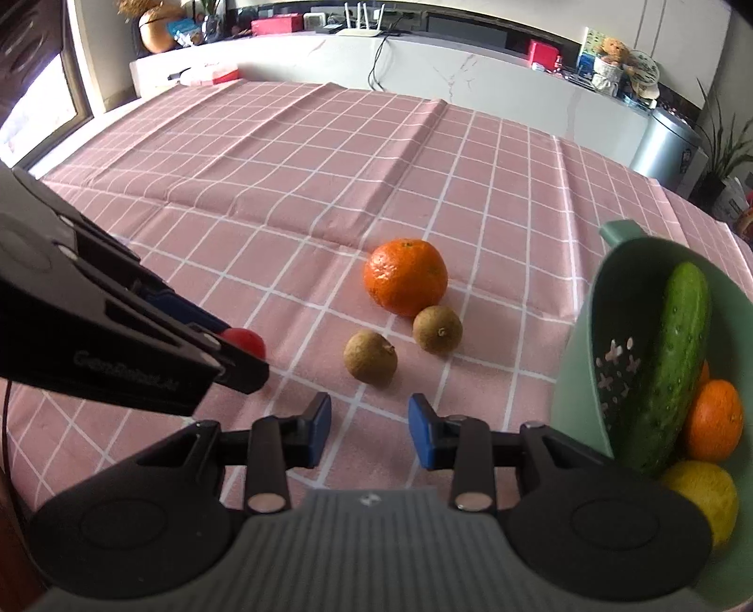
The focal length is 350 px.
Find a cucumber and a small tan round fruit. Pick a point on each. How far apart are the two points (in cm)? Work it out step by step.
Cucumber: pixel (647, 428), depth ~ 12.0 cm
Small tan round fruit: pixel (370, 358), depth ~ 16.6 cm
Offset in the image plane ~ 13.2 cm
Depth offset = 16.6 - 12.0 = 4.6 cm
Total distance = sqrt(offset in the image plane**2 + depth offset**2) = sqrt(13.2**2 + 4.6**2) = 14.0 cm
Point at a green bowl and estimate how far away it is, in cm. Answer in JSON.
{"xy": [620, 311], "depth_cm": 17.1}
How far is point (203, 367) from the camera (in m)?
0.086
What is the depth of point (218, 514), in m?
0.049
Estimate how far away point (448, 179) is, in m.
0.298
